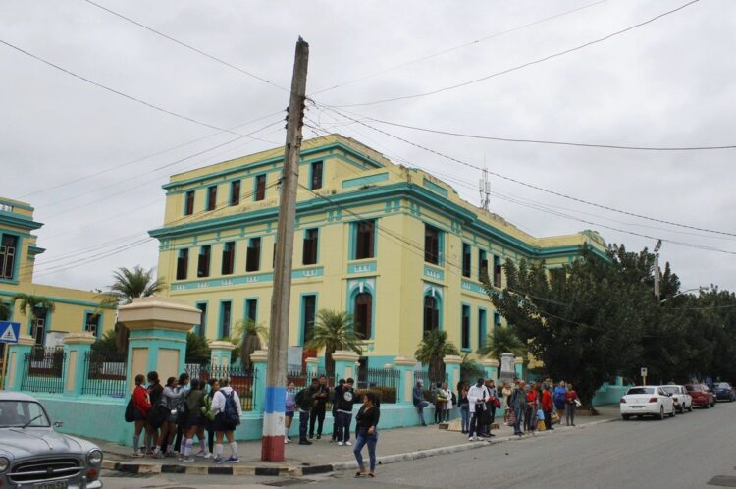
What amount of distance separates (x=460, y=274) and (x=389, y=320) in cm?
699

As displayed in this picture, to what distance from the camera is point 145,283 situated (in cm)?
3484

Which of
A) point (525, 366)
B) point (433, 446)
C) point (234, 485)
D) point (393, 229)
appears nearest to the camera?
point (234, 485)

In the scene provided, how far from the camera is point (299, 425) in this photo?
1762cm

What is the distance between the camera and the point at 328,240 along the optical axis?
117ft

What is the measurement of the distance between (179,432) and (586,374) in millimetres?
22516

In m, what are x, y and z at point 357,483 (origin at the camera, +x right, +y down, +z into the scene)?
(-0.17, 4.01, 11.41)

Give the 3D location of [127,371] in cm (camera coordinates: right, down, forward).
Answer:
(-540, 285, 1523)

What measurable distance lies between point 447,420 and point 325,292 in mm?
12170

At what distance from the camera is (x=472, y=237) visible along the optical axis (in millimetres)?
39531

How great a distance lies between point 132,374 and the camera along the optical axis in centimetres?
1504

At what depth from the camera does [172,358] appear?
15.2m

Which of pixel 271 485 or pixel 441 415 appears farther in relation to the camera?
pixel 441 415

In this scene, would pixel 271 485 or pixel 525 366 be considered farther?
pixel 525 366

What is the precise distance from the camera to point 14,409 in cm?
885

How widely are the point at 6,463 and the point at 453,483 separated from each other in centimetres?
676

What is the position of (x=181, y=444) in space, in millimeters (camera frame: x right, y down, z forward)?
(-3847, 4110, 13977)

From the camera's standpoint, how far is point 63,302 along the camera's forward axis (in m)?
47.9

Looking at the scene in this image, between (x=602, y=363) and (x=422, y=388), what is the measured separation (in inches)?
449

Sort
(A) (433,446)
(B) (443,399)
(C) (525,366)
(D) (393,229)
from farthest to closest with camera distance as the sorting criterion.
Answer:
(C) (525,366) > (D) (393,229) > (B) (443,399) > (A) (433,446)

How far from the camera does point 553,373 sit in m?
32.1

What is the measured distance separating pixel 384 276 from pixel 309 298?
536 cm

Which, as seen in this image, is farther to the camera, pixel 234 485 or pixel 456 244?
pixel 456 244
